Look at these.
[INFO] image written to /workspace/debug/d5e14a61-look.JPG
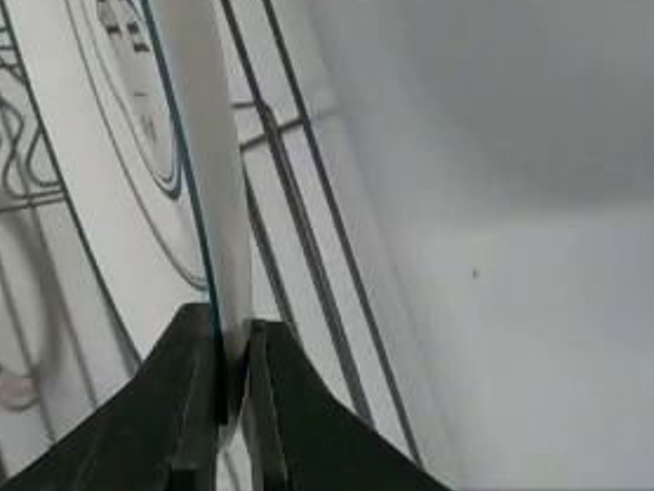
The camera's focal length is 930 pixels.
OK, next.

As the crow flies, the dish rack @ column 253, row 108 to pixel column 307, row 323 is 0.104m.
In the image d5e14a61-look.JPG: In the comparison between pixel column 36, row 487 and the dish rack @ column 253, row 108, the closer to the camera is pixel column 36, row 487.
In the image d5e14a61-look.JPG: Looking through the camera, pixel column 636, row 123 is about 0.303m away.
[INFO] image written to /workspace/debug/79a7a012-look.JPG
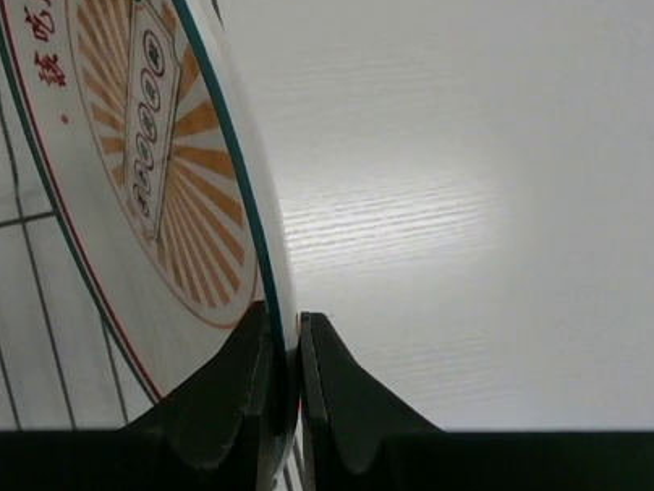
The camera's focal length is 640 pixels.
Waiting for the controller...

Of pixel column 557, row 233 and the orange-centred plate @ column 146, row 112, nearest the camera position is the orange-centred plate @ column 146, row 112.
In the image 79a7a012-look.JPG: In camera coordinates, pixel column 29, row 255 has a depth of 0.369m.
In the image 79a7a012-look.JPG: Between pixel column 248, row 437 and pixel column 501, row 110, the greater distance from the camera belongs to pixel column 501, row 110.
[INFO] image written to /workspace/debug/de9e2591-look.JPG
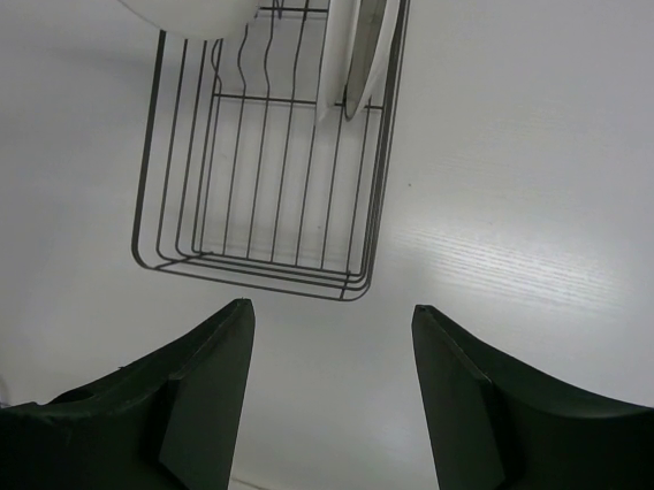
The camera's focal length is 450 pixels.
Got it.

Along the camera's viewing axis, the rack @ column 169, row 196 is 0.576m out.
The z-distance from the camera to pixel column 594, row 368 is 0.478m.
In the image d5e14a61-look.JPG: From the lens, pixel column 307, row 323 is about 0.441m away.
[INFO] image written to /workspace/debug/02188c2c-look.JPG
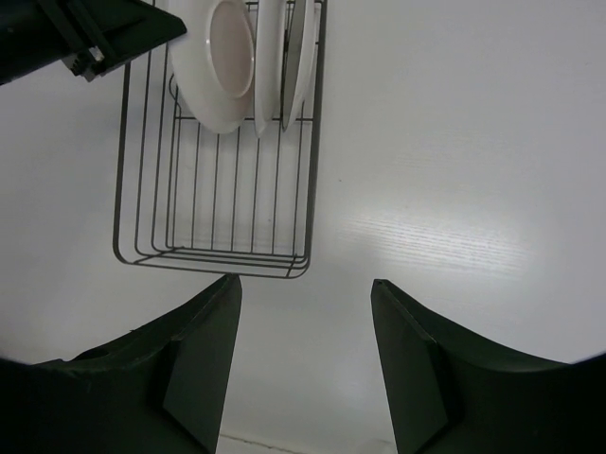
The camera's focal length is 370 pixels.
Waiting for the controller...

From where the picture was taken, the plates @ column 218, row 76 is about 0.381m away.
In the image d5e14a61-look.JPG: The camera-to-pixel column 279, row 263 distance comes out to 0.446m.
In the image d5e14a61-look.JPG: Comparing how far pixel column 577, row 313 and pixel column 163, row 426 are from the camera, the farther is pixel column 577, row 313.
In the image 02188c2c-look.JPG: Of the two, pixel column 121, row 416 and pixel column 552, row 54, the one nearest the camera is pixel column 121, row 416.
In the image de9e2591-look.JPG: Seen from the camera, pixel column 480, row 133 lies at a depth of 0.505m.
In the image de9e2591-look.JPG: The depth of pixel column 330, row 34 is 0.361m.
